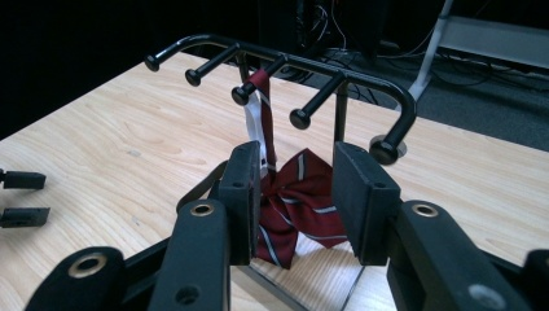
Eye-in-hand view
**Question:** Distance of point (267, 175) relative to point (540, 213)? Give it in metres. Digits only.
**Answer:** 0.306

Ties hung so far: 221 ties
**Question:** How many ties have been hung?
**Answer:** So far, 221 ties have been hung.

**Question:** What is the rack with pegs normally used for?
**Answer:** Hanging things up.

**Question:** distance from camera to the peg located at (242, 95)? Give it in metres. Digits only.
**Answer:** 0.171

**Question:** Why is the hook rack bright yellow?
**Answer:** The hook rack is actually black, not yellow.

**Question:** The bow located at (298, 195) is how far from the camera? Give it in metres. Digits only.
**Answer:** 0.237

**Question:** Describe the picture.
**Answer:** A black two-fingered gripper reaches toward a dark red striped bow tie by a black metal rack on a light wooden table.

